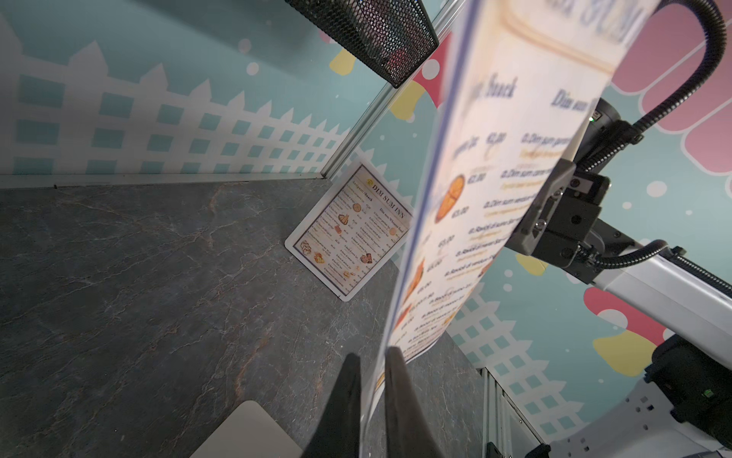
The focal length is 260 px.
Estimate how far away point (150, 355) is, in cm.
26.5
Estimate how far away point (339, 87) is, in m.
0.595
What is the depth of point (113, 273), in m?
0.286
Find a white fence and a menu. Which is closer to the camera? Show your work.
White fence: pixel (85, 78), depth: about 28.0 cm
Menu: pixel (352, 234), depth: about 48.2 cm
Depths: 28.0 < 48.2
Closer to the camera: white fence
